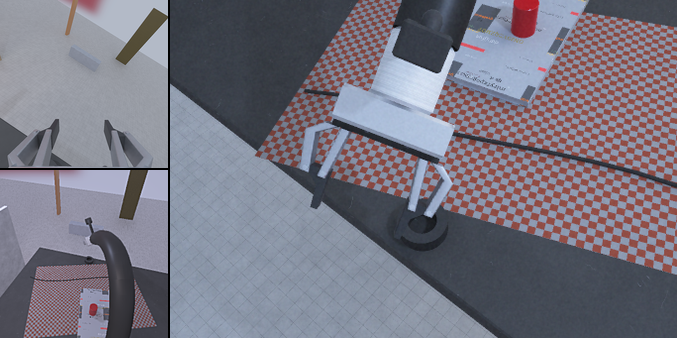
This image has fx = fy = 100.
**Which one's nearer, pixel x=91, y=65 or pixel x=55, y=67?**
pixel x=55, y=67

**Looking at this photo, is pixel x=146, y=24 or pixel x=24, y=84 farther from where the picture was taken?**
pixel x=146, y=24

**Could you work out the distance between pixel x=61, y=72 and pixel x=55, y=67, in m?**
approximately 0.13 m

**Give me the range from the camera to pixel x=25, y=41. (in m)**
approximately 1.75 m

